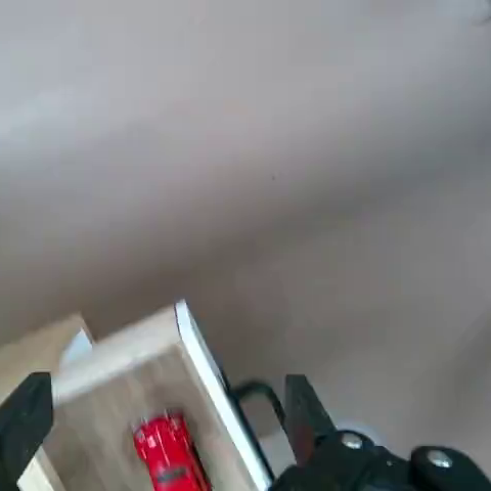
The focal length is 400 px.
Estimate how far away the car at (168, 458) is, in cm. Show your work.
Actual size ≈ 4.2 cm
Edges: (147, 467), (196, 448)
Apparent size = √((196 - 147)² + (467 - 448)²) = 53 px
Distance = focal length · actual size / apparent size = 400 · 4.2 / 53 = 31.7 cm
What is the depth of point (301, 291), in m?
0.46
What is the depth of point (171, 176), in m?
0.44
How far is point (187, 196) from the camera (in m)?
0.44
